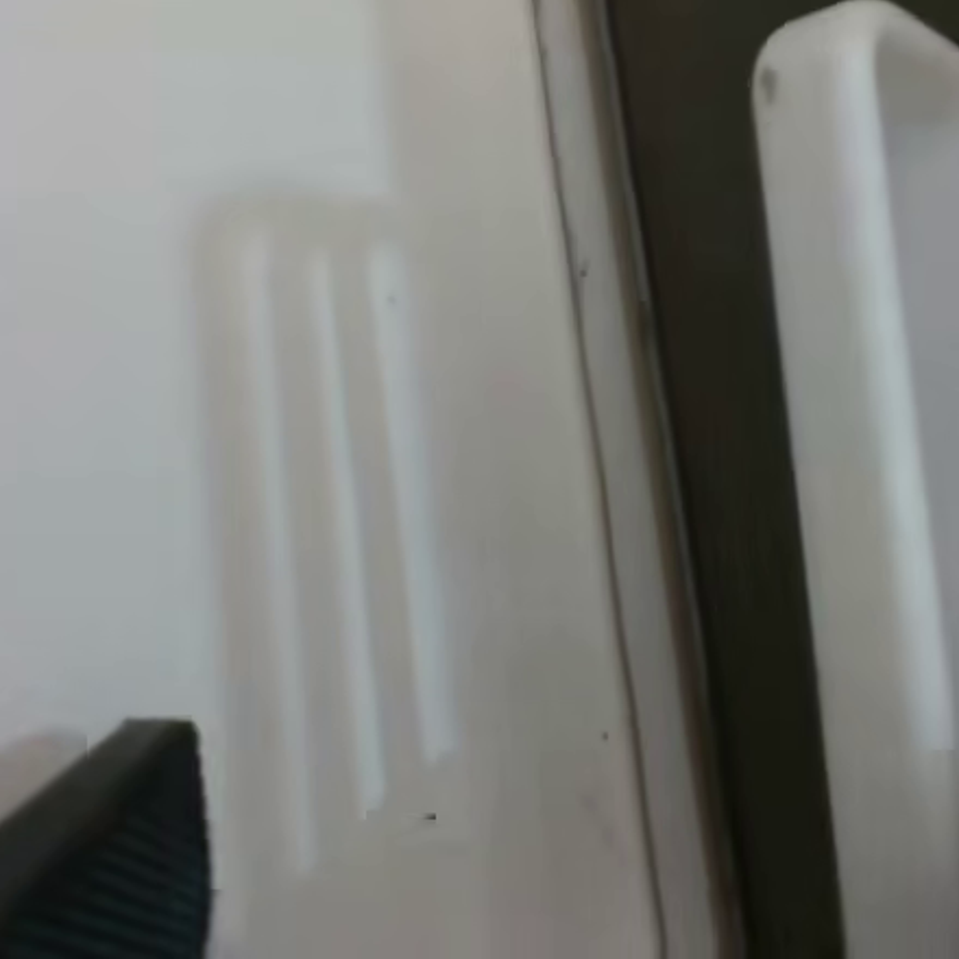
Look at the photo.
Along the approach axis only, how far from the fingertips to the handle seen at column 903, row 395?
About 1.3 cm
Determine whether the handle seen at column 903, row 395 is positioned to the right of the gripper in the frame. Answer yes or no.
Yes
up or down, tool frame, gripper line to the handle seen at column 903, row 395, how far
Up: 3.1 cm
